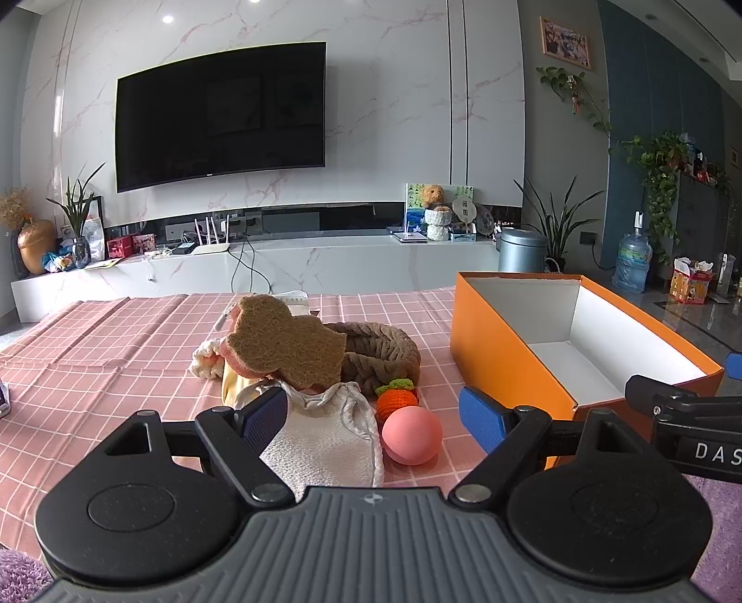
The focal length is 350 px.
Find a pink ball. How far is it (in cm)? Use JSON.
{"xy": [413, 432], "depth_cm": 27.1}
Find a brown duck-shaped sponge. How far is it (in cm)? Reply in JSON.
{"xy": [297, 350], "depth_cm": 30.9}
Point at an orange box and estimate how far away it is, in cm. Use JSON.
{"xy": [557, 344], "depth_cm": 48.1}
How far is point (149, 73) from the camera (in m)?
1.212
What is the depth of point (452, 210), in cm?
175.4
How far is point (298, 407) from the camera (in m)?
0.291
